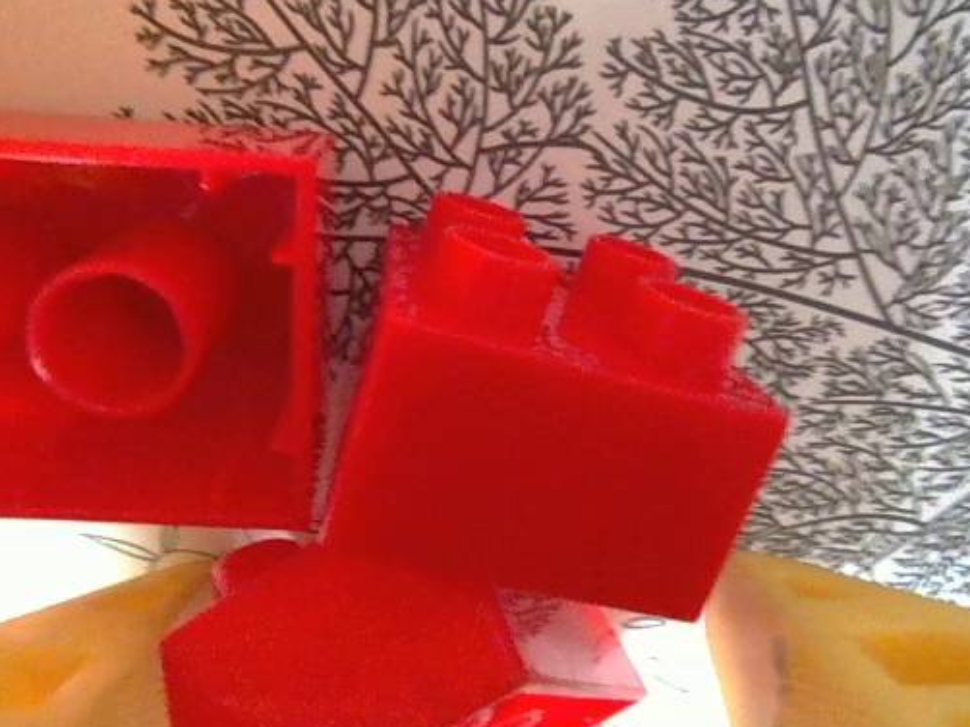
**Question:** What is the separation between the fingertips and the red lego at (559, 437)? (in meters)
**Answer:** 0.046

